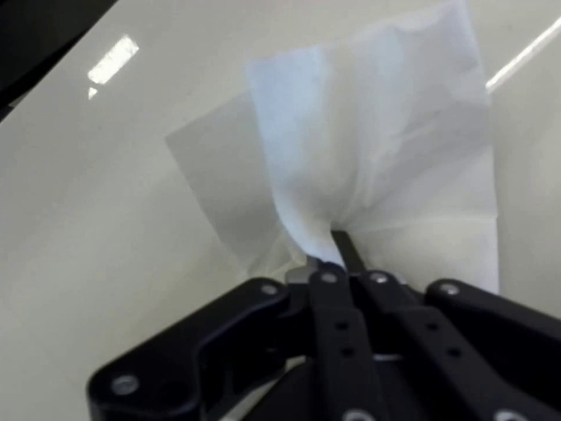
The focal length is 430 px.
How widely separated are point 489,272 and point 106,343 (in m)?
0.163

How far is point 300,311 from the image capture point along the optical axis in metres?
0.122

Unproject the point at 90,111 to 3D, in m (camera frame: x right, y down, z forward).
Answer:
(-0.083, -0.043, 0.181)

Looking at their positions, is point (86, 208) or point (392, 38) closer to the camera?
point (392, 38)

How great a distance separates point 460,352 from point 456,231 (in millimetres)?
93

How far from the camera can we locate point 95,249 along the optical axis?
18.2 centimetres

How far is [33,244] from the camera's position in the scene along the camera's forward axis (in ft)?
0.599

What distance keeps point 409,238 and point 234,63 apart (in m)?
0.101

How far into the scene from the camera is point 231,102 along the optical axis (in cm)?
17.9

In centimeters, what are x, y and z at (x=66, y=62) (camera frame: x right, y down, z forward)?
(-9.4, -6.5, 18.1)

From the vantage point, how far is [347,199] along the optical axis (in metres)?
0.168

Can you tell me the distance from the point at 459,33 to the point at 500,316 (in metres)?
0.105

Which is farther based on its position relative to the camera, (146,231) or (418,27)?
(146,231)

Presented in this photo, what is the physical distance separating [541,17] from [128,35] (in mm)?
167

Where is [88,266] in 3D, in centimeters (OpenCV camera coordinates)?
(-8.4, 2.4, 18.2)

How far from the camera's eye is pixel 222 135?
0.180 meters

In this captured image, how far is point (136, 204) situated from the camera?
0.594 ft

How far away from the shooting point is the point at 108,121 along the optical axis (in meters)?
0.181

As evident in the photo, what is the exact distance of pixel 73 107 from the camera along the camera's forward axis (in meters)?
0.181

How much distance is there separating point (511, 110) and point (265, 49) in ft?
0.331
